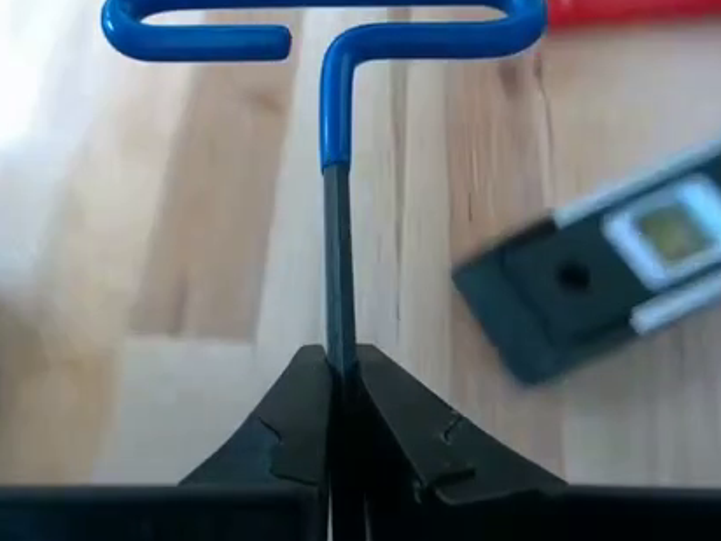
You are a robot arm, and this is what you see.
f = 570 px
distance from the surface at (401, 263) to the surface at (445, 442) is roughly 4.6 inches
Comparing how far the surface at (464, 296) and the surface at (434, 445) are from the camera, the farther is the surface at (464, 296).
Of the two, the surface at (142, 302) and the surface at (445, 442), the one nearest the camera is the surface at (445, 442).
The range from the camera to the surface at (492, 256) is 6.5 inches.
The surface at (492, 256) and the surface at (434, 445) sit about 4.1 inches from each other.
